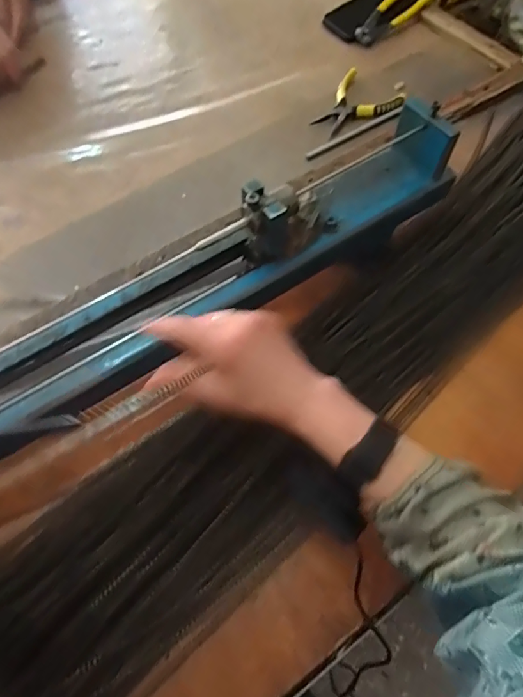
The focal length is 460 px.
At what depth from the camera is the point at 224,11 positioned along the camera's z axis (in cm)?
79.0

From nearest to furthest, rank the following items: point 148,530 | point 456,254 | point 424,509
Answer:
point 424,509
point 148,530
point 456,254

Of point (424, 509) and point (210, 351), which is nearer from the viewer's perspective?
point (424, 509)

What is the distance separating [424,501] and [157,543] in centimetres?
23.5

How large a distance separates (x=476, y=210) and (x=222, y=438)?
1.399ft

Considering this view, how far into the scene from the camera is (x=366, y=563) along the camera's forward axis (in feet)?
1.39

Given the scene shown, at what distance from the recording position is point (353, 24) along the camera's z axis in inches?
31.18

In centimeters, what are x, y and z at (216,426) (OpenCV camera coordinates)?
(-4.3, 7.3, 43.4)

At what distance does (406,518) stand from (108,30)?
904 mm

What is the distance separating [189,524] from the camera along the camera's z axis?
42.0cm

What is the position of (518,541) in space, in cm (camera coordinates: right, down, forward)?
(15.7, 11.9, 28.8)

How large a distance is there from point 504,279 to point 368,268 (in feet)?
0.54

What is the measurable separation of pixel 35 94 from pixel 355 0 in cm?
57.1

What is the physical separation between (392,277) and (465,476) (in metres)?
0.27

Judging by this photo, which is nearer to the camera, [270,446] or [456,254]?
[270,446]

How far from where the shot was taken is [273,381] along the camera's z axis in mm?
354

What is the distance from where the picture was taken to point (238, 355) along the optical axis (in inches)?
13.86

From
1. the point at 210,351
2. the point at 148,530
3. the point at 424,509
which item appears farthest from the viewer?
the point at 148,530

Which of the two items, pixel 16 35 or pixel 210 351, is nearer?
pixel 210 351

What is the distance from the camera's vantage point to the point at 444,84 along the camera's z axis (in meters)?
0.74

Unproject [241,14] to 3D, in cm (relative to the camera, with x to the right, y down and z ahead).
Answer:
(-3.4, -58.7, 79.2)

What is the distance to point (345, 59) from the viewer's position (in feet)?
2.52

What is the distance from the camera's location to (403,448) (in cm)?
34.1
